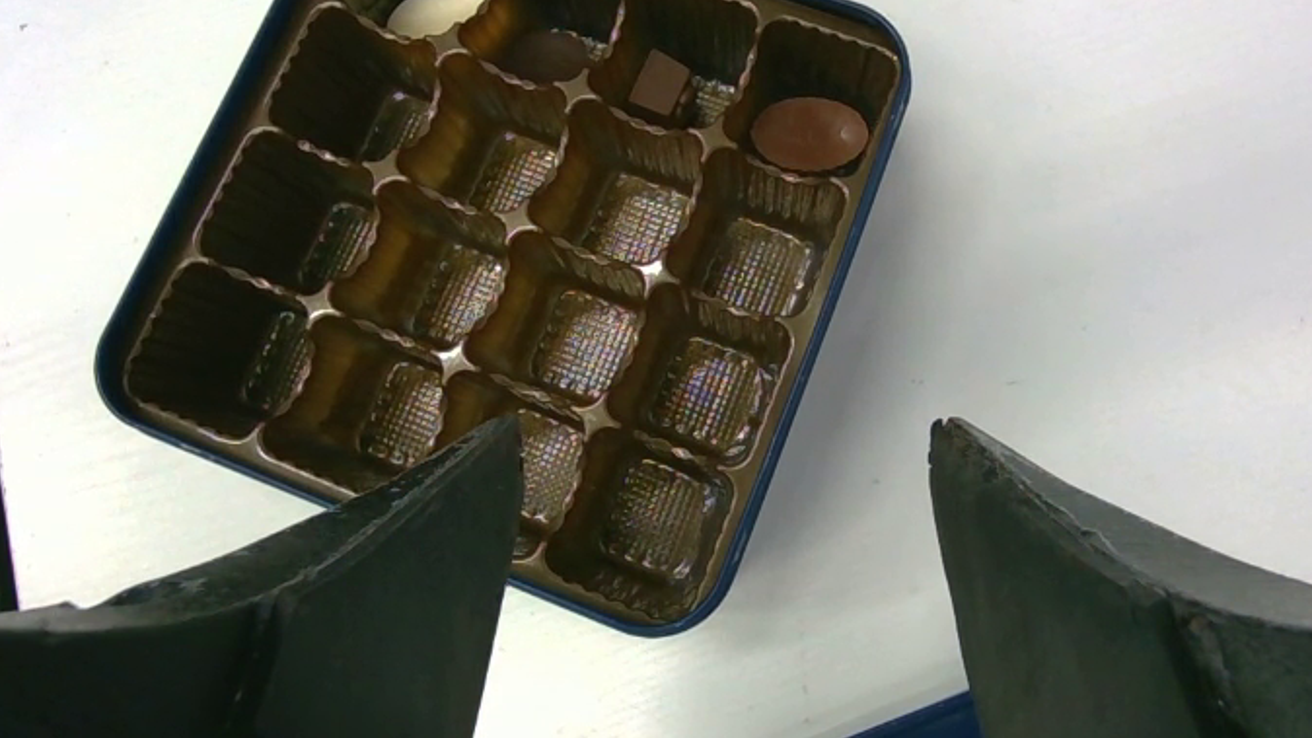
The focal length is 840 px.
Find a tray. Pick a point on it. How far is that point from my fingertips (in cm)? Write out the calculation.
Where the fingertips would meet: pixel (722, 435), depth: about 15.0 cm
Tray: pixel (470, 244), depth: about 27.8 cm
Forward = object depth - fingertip depth = 27.8 - 15.0 = 12.8 cm
Right of the fingertips: about -8.5 cm
Down from the fingertips: about -4.8 cm
Distance = sqrt(forward^2 + right^2 + down^2) = sqrt(12.8^2 + (-8.5)^2 + (-4.8)^2) = 16.1 cm
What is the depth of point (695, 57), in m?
0.278
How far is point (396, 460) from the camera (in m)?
0.272
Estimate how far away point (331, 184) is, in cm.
27.3
